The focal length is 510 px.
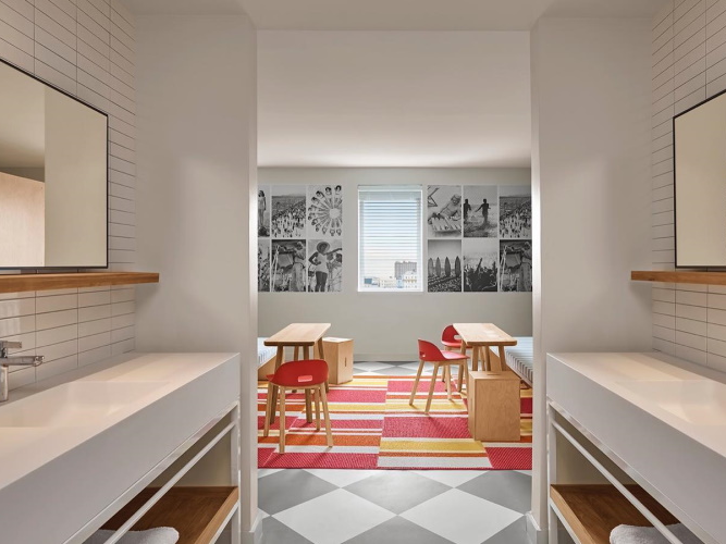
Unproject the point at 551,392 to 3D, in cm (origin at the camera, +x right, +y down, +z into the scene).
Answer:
(89, 57, 234)

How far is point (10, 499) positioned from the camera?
3.32ft

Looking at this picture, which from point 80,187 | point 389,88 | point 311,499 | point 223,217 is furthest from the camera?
point 389,88

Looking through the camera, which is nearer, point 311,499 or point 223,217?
point 223,217

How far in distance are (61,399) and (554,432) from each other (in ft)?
6.60

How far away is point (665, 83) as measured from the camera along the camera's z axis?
233cm

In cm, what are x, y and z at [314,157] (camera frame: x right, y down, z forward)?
(-59, -141, 624)

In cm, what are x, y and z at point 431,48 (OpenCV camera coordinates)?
(43, -138, 311)

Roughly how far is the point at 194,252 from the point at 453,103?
259cm

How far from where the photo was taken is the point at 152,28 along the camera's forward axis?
2.54 meters

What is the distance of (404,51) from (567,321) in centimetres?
193

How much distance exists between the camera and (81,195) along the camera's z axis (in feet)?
6.93

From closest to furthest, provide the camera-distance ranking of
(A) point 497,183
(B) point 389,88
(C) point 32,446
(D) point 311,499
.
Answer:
(C) point 32,446 < (D) point 311,499 < (B) point 389,88 < (A) point 497,183

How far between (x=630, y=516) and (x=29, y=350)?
237 centimetres

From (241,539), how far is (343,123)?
353cm

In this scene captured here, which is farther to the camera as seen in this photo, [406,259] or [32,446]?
[406,259]

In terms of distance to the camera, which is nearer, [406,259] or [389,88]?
[389,88]

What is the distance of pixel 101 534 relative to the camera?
1627 millimetres

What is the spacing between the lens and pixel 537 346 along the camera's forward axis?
2509 millimetres

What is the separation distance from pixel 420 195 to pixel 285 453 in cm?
423

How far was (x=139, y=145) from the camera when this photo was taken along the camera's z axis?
257cm

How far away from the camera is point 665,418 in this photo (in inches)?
52.5

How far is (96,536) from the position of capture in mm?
1613
